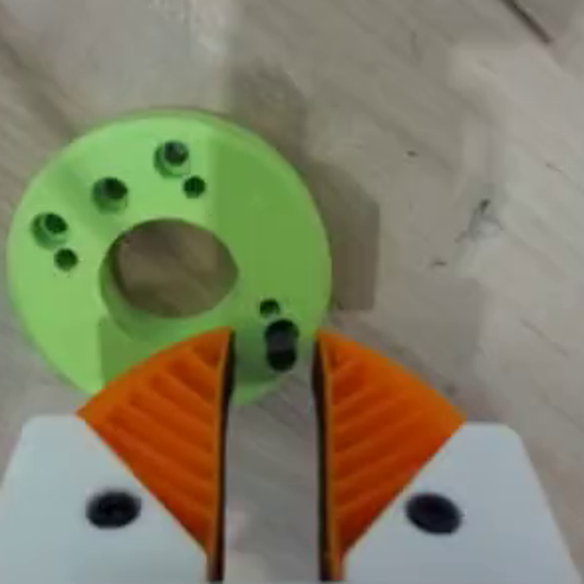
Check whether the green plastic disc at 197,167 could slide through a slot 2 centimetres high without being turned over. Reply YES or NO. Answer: NO
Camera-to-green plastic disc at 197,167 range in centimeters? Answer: about 18.2 centimetres
